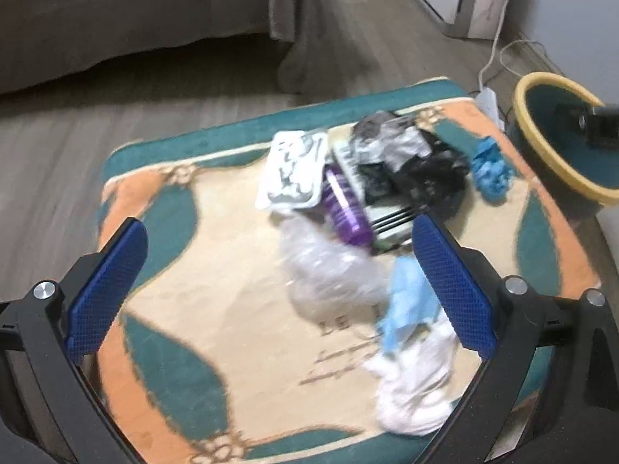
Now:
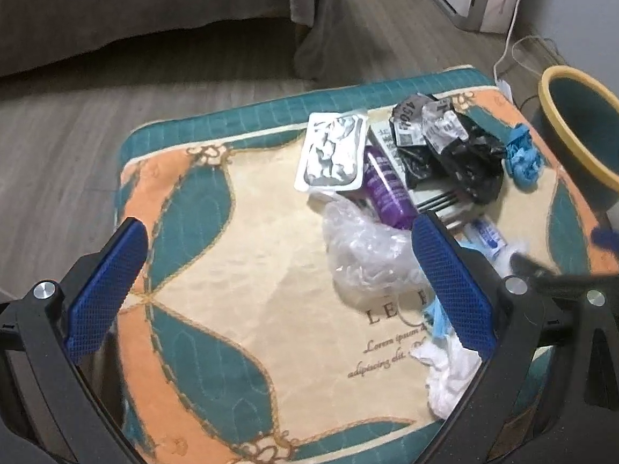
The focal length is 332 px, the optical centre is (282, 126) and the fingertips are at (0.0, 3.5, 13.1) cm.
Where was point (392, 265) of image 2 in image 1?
[341, 280]
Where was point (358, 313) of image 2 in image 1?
[311, 325]
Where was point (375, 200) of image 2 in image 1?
[331, 217]
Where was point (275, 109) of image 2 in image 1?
[244, 129]
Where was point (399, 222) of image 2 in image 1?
[353, 239]
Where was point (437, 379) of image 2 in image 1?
[386, 391]
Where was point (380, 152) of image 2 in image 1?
[339, 170]
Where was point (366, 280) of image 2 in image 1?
[313, 294]
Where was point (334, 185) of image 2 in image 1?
[292, 202]
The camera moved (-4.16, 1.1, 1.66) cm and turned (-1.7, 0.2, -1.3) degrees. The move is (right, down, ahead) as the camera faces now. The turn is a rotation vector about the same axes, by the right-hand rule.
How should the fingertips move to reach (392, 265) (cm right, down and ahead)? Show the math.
Match in image 1: (341, 280)
Lens distortion: too large to triangulate
Depth ~ 22.4 cm
Right of the camera ~ 8.3 cm
Down from the camera ~ 10.5 cm
From the fingertips = (right, down, depth) - fingertips = (8.3, 10.5, 22.4) - (0.0, 3.5, 13.1) = (8.3, 7.0, 9.3) cm
Between the fingers? no
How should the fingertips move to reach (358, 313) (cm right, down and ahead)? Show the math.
Match in image 1: (311, 325)
Lens distortion: too large to triangulate
Depth ~ 23.5 cm
Right of the camera ~ 6.2 cm
Down from the camera ~ 15.3 cm
From the fingertips = (right, down, depth) - fingertips = (6.2, 15.3, 23.5) - (0.0, 3.5, 13.1) = (6.2, 11.8, 10.4) cm
Between the fingers? no
